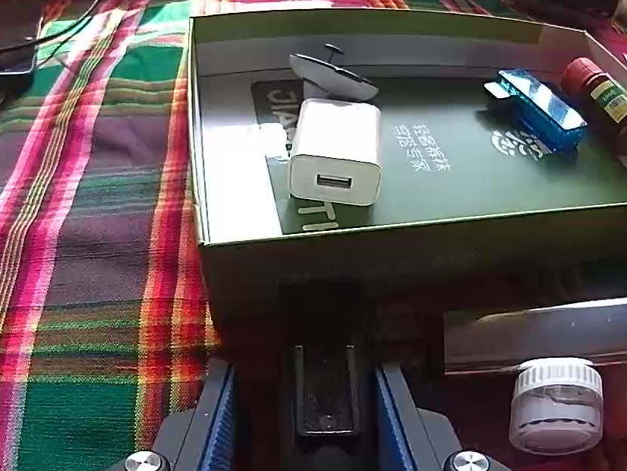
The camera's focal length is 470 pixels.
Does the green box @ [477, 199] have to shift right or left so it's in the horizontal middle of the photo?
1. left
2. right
1
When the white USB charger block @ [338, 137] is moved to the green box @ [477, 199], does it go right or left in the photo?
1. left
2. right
2
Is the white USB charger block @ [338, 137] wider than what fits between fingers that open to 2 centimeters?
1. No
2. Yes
2
